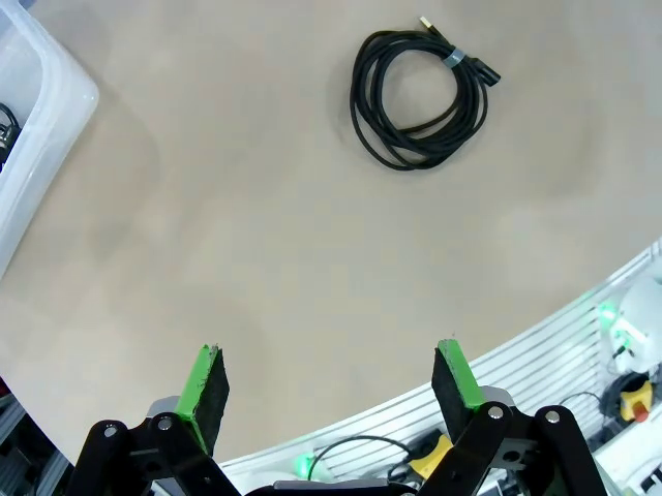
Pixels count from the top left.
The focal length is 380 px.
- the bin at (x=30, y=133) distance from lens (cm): 20
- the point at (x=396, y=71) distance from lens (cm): 32
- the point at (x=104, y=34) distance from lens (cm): 28
